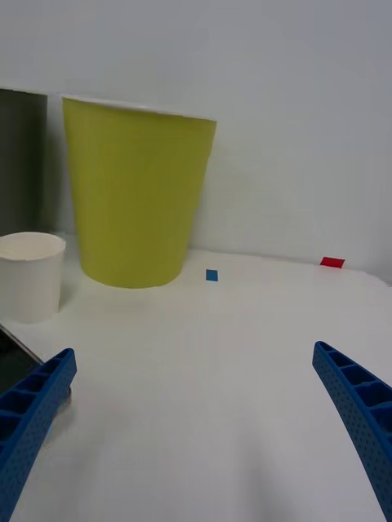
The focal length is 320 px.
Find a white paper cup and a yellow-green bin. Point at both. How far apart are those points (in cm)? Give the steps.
White paper cup: pixel (29, 274), depth ≈ 31.1 cm
Yellow-green bin: pixel (134, 200), depth ≈ 38.3 cm
Difference across the image ≈ 12.4 cm
Depth difference = 38.3 - 31.1 = 7.2 cm
Total distance = sqrt(difference across the image^2 + depth difference^2) = sqrt(12.4^2 + 7.2^2) = 14.3 cm
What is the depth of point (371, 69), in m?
0.49
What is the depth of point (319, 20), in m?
0.47
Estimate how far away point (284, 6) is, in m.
0.46
